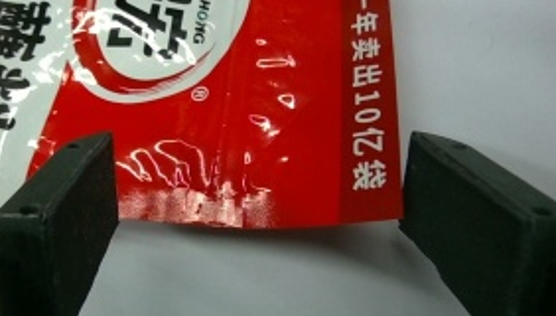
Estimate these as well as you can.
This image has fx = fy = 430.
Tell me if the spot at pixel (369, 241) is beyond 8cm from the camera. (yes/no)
Yes.
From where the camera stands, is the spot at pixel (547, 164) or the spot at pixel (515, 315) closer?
The spot at pixel (515, 315).
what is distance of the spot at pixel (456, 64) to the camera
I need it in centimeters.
About 13.3cm.
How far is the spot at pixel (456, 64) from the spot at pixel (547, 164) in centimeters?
About 3.6cm.
